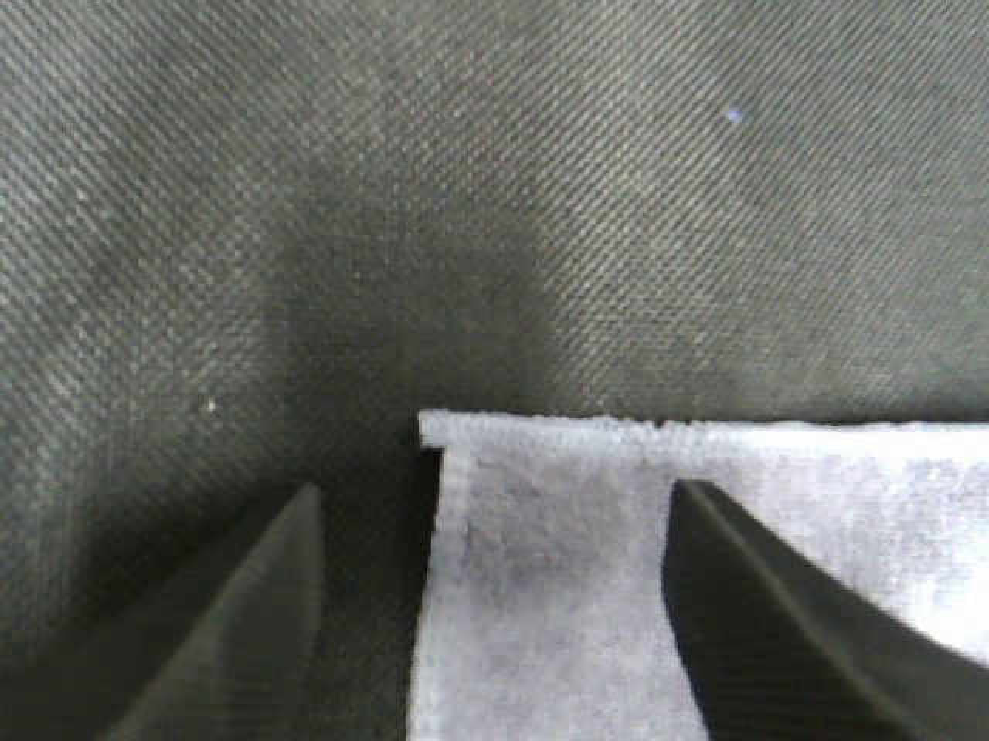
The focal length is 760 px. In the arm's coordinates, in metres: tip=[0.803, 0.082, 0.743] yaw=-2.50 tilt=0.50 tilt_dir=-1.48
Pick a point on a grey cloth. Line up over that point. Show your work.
Grey cloth: pixel (547, 636)
Going straight down, the gripper lands at: (472, 524)
Error right in the picture ≈ 0.013 m
Error up in the picture ≈ -0.019 m
Picture right, in the arm's axes = (cos(yaw), sin(yaw)) = (cos(-2.50), sin(-2.50)) = (-0.801, -0.598)
Picture up, in the arm's axes = (-sin(yaw), cos(yaw)) = (0.598, -0.801)
Move = error right × picture right + error up × picture up = 0.013 × (-0.801, -0.598) + (-0.019) × (0.598, -0.801) = (-0.022, 0.007) m
Goal = tip + move = (0.803, 0.082) + (-0.022, 0.007) = (0.781, 0.089) m
Length of the move = √((-0.022)² + 0.007²) = 0.023 m
Lined up already (within 0.02 m)? 0.023 ≥ 0.02, so no
